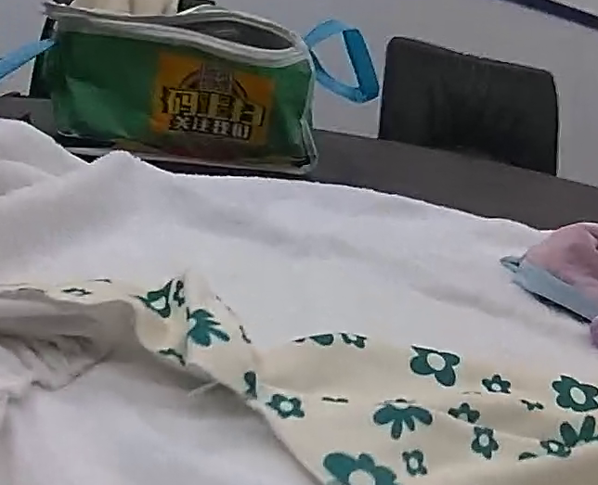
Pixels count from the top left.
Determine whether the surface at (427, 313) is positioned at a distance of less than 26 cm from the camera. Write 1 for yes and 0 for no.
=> 0
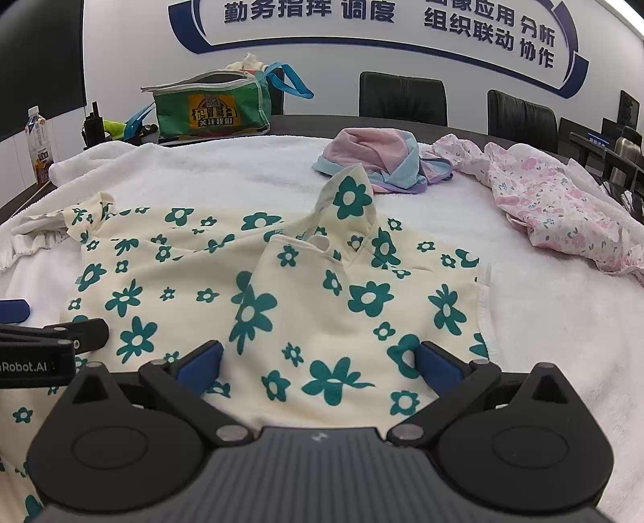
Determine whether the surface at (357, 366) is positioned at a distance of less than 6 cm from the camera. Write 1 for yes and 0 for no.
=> 0
